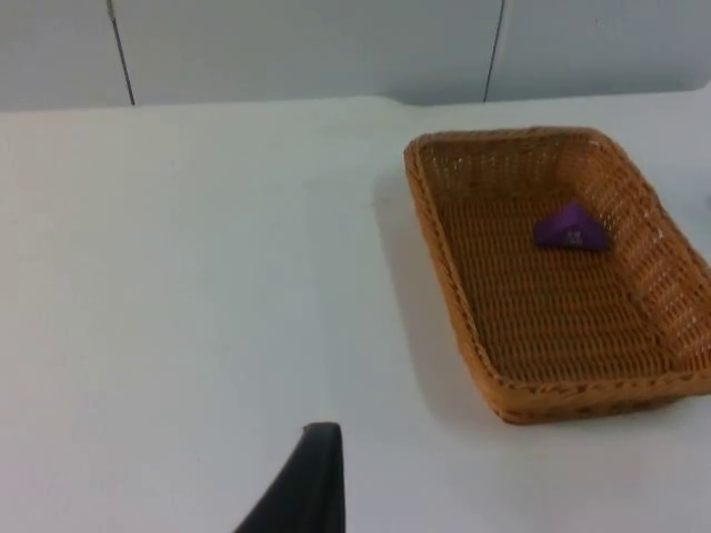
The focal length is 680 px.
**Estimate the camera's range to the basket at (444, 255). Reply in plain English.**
Depth: 518 mm.

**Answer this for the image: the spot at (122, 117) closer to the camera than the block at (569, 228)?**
no

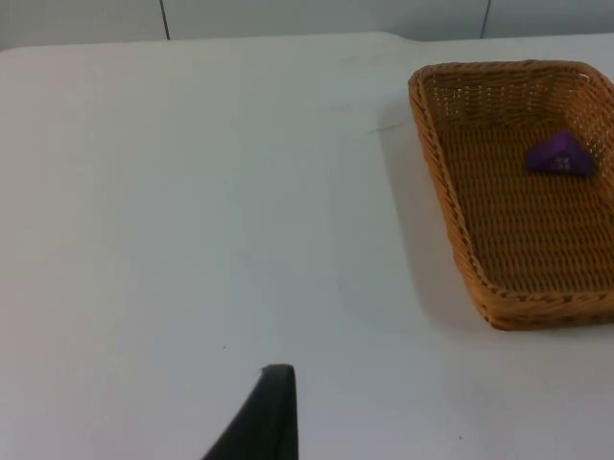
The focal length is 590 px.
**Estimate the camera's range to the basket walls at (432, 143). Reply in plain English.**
Depth: 524 mm.

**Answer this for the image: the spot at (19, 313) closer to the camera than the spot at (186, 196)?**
yes

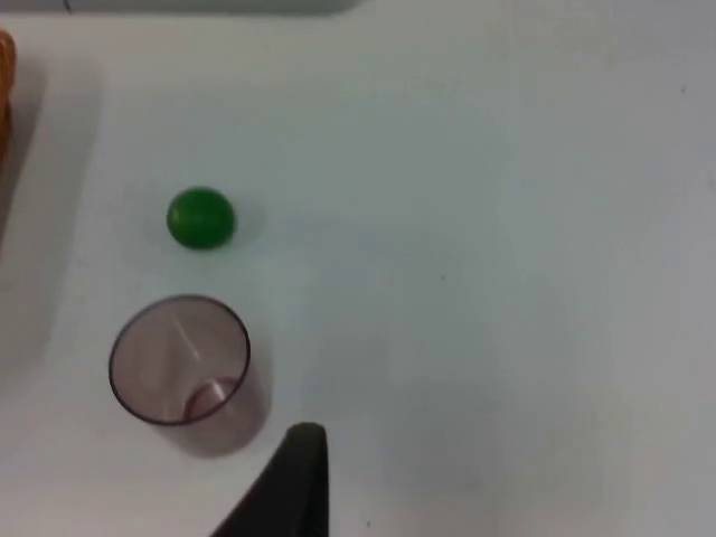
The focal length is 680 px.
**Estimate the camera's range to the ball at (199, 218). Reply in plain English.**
Depth: 457 mm.

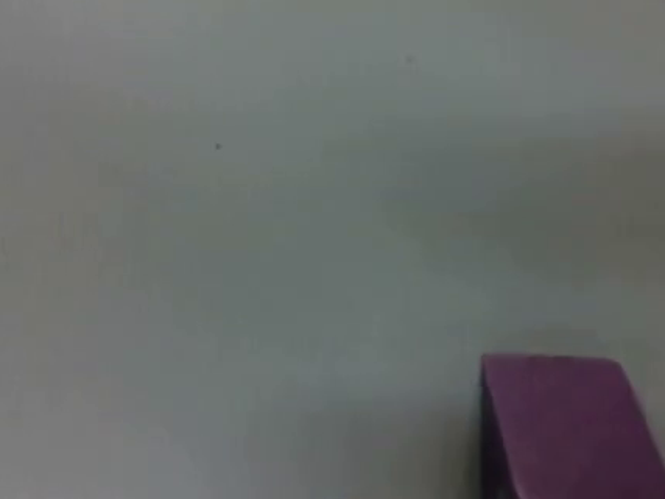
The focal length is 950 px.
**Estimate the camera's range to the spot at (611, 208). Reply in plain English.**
Depth: 195 mm.

